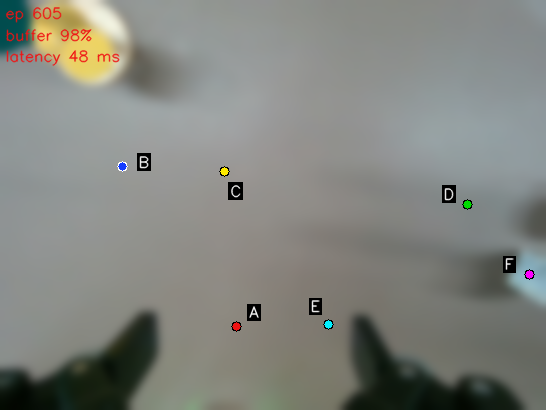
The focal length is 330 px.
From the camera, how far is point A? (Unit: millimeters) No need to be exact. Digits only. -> 665
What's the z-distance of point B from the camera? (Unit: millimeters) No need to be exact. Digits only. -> 597
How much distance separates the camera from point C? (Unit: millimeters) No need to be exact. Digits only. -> 597
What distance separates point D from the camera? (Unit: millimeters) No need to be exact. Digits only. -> 605
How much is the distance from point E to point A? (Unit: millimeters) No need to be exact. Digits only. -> 185
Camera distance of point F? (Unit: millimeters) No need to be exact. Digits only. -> 586
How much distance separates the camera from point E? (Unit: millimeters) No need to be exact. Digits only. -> 661
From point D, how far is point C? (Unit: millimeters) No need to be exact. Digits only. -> 448
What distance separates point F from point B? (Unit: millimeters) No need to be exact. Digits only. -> 757
